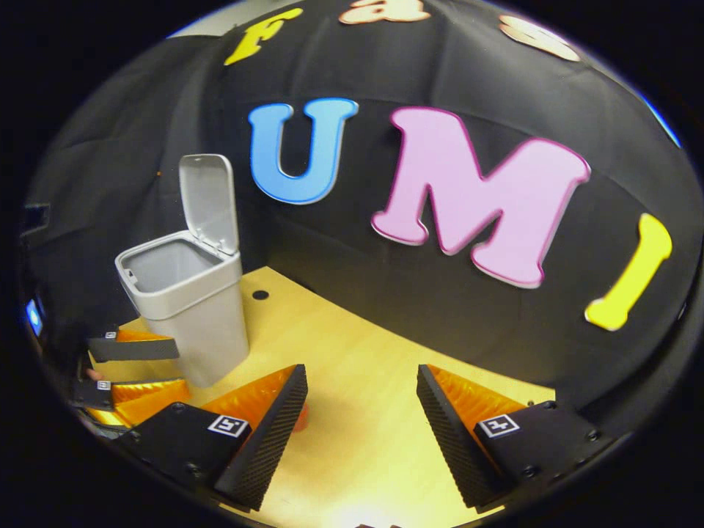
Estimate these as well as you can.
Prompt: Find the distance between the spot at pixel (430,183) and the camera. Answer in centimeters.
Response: 37.9

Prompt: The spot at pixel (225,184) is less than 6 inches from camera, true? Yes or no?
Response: no

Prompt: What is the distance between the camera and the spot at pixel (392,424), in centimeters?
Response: 36.6

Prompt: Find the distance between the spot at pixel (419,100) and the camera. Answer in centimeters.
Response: 32.0

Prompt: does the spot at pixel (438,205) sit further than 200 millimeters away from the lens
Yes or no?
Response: yes

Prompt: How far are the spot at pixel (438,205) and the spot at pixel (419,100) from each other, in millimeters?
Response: 238

